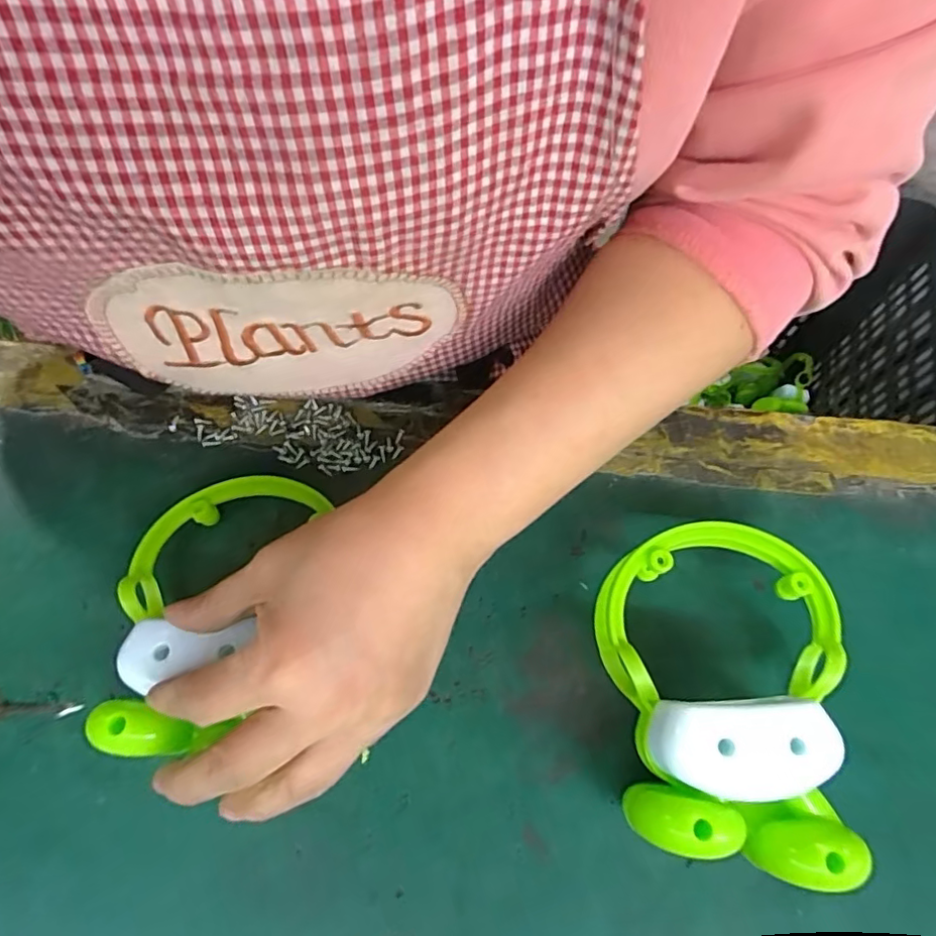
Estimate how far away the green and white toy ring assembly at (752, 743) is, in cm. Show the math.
Endpoints: (731, 521), (776, 879)
Actual span ≈ 15.2 cm
Span in pixels = √((776 − 731)² + (879 − 521)²) = 361 px
Focal length ≈ 580 px
Distance from the camera = focal length × actual span / span in pixels = 580 × 15.2 / 361 = 24.4 cm
